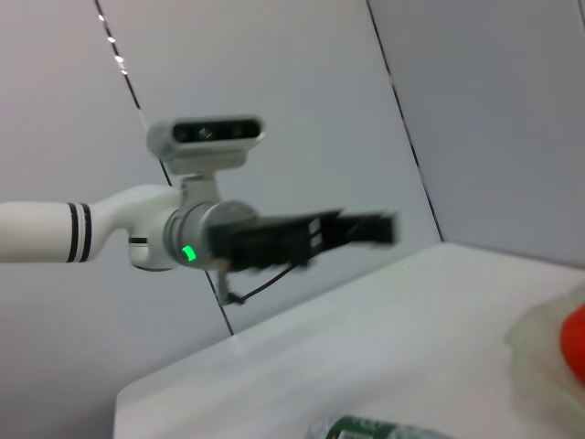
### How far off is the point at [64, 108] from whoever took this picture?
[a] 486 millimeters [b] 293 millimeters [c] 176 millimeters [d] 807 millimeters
d

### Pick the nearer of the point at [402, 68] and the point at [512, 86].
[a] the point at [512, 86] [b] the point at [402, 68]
a

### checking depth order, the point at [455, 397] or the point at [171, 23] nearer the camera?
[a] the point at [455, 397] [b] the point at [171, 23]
a

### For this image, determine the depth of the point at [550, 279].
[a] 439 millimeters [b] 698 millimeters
b

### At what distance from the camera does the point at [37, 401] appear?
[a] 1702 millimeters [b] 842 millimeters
b

